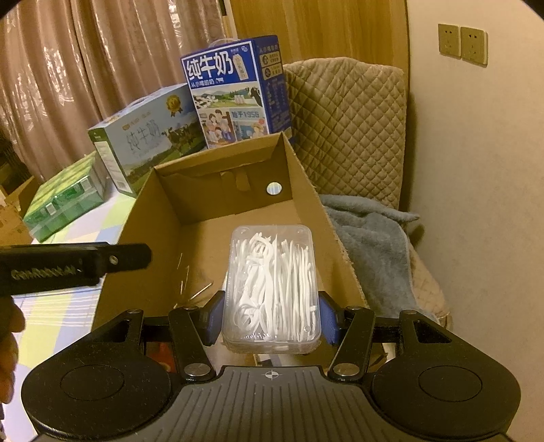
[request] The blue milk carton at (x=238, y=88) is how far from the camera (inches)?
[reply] 18.8 in
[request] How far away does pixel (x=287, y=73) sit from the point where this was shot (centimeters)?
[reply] 54.5 cm
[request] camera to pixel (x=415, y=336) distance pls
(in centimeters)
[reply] 6.7 cm
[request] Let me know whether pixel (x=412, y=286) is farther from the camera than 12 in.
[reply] yes
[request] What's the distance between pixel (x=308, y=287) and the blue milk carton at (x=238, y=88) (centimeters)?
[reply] 49.5 cm
